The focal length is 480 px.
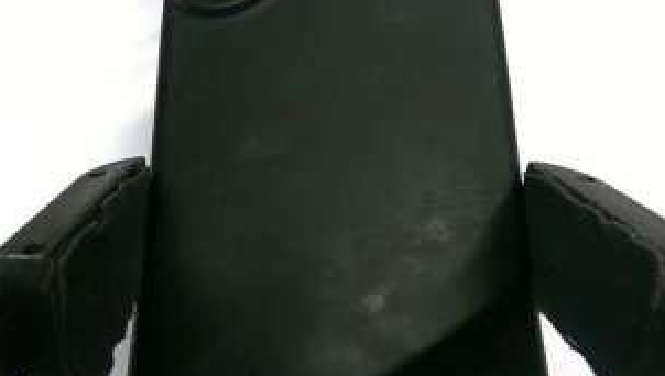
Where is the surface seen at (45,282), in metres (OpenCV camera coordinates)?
(-0.035, 0.012, 0.056)

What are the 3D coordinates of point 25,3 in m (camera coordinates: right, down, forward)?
(-0.124, -0.075, 0.178)

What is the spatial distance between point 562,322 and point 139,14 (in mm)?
175

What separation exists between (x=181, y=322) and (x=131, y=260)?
1.3cm

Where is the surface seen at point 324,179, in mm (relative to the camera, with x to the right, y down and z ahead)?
(-2, -2, 82)

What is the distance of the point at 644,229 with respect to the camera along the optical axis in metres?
0.07

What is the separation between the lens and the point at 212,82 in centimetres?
8.7

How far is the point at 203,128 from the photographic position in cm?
8.5

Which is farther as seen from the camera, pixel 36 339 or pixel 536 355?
pixel 536 355

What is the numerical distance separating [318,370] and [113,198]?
1.63 inches

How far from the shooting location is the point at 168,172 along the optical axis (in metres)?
0.08

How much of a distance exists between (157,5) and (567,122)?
15.8 centimetres

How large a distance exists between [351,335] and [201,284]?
0.03 m

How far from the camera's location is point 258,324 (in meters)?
0.08

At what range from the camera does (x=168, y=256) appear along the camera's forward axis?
0.08 m

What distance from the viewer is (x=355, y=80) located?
3.42 inches

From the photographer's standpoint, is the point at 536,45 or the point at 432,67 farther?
the point at 536,45

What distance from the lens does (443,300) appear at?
7.8 cm

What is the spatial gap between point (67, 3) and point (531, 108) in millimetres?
182

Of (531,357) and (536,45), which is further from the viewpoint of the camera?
(536,45)

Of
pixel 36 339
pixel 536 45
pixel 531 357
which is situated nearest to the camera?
pixel 36 339

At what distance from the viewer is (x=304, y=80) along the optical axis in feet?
0.28

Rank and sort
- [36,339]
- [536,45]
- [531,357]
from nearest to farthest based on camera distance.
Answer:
1. [36,339]
2. [531,357]
3. [536,45]
